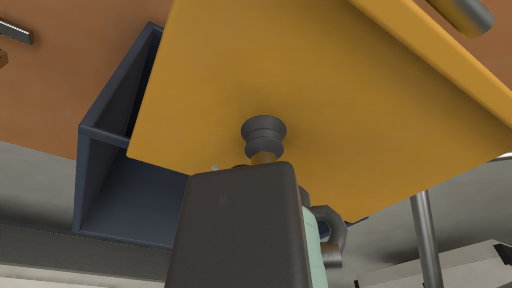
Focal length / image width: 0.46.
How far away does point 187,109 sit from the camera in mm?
121

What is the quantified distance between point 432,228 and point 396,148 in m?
0.812

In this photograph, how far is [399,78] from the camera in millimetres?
107

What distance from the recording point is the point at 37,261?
2701 millimetres

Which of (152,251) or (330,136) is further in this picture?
(152,251)

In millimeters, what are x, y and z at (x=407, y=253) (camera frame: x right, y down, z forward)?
(1970, 1424, 3175)

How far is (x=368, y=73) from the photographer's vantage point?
0.105 m

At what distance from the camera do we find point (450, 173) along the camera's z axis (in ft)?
0.535

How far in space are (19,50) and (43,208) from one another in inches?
103.78

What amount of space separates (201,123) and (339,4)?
0.267ft

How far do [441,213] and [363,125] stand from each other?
2796 millimetres

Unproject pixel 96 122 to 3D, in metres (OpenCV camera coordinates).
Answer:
(-0.102, -0.014, 0.156)

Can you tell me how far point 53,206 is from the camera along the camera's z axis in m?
2.174

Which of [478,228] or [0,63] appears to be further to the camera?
[478,228]

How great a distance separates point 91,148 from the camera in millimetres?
169

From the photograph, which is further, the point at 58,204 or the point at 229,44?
the point at 58,204

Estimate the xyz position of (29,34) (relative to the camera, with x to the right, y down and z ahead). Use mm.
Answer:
(-232, -112, 250)

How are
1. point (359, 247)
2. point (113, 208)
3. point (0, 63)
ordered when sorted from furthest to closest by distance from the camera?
point (359, 247)
point (113, 208)
point (0, 63)

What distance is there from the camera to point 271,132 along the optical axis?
12.1 centimetres

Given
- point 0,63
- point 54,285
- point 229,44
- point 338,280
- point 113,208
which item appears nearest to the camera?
point 229,44

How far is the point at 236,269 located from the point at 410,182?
6.50 inches

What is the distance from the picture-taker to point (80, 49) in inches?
10.61

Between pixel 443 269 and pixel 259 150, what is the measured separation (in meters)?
3.166
